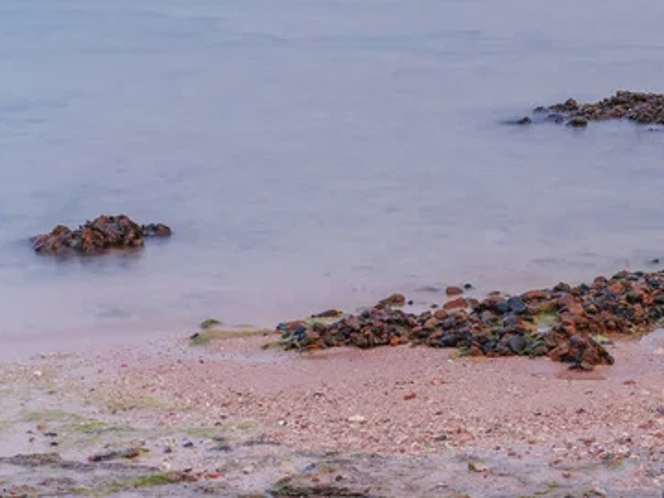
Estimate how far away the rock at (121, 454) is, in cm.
845.3
